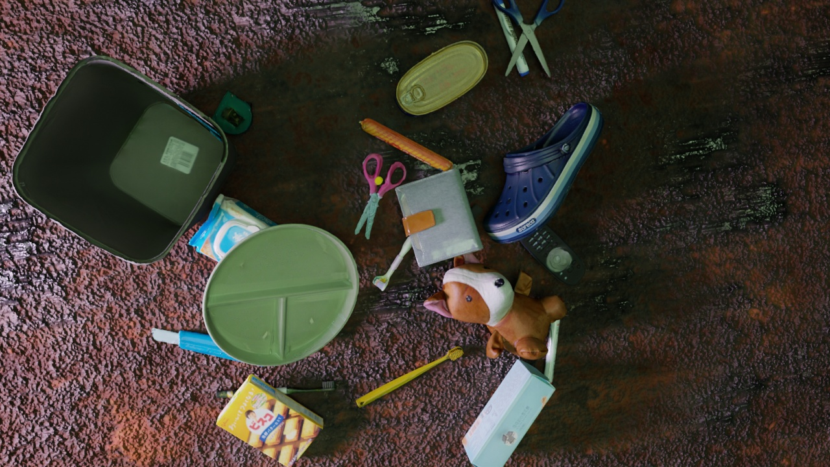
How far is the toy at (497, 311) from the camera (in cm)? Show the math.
Edge pixels: (425, 299), (544, 357)
Physical span parallel to the image plane ≈ 20.0 cm
Span in pixels = √((544 − 425)² + (357 − 299)²) = 132 px
Focal length ≈ 600 px
Depth = focal length × physical span / span in pixels = 600 × 20.0 / 132 = 90.9 cm
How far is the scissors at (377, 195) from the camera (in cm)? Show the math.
Edge pixels: (396, 161), (368, 239)
Physical span parallel to the image plane ≈ 12.9 cm
Span in pixels = √((396 − 368)² + (239 − 161)²) = 83 px
Depth = focal length × physical span / span in pixels = 600 × 12.9 / 83 = 93.3 cm
